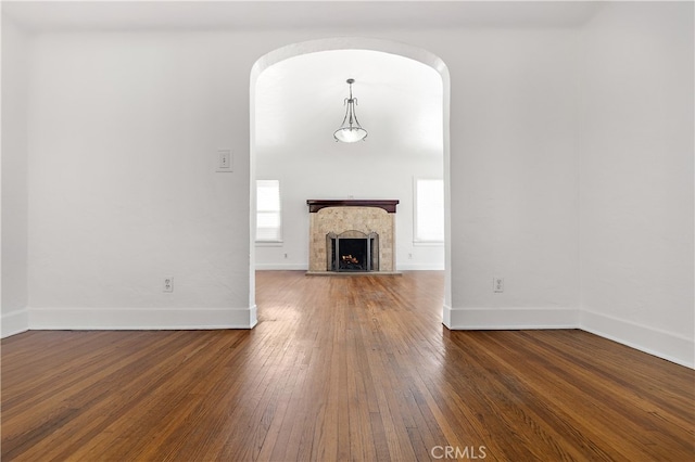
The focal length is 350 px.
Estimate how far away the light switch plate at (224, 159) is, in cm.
259.6
